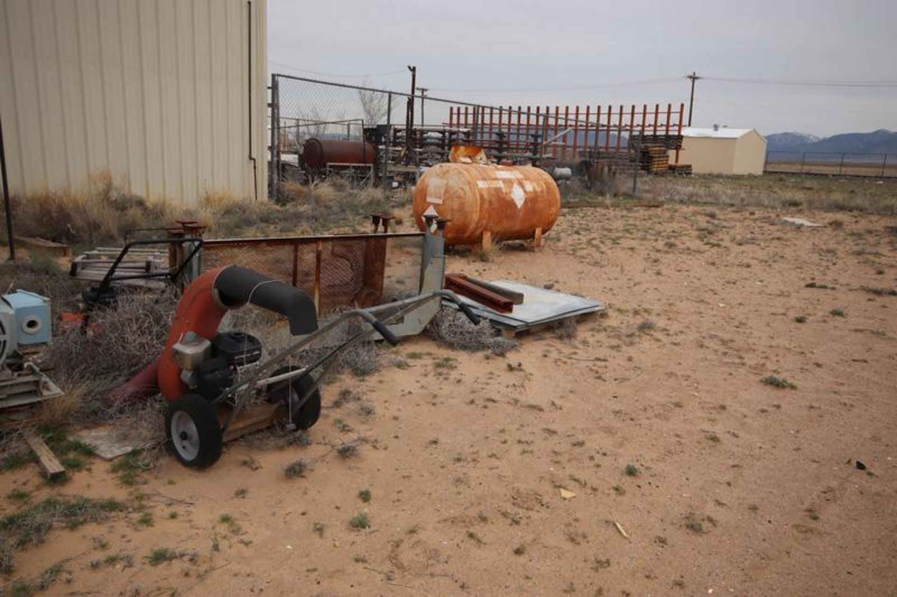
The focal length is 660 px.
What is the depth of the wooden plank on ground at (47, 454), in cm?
356.8
